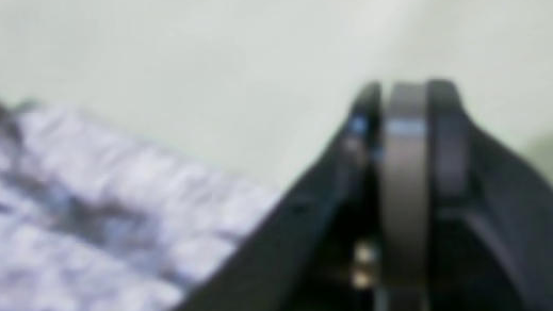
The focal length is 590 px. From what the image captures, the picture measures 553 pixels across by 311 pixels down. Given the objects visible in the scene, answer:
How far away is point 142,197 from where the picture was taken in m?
0.188

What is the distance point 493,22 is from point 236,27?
8.3 centimetres

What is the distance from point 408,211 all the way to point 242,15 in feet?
0.407

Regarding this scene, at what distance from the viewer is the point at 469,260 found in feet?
0.269

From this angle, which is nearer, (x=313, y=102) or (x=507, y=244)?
(x=507, y=244)

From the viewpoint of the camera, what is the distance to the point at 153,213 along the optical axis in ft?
0.595

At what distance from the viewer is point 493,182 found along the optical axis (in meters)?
0.082

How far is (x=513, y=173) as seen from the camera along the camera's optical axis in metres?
0.084

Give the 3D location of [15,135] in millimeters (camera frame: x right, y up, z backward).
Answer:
(-83, 7, -221)

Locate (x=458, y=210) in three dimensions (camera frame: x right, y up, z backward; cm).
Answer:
(2.7, -0.8, -8.4)

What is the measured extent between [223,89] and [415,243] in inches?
4.43

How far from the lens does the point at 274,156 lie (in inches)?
6.93

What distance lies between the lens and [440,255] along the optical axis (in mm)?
90

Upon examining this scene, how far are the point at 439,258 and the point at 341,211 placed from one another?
18 mm

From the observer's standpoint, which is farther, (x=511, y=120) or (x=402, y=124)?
(x=511, y=120)

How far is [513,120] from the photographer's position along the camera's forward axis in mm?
146

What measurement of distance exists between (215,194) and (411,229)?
9.5cm

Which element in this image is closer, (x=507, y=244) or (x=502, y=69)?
(x=507, y=244)

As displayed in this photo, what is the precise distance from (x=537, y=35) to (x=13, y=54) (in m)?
0.182

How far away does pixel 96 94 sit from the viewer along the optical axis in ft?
0.699

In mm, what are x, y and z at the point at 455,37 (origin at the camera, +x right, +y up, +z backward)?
(51, 34, -161)
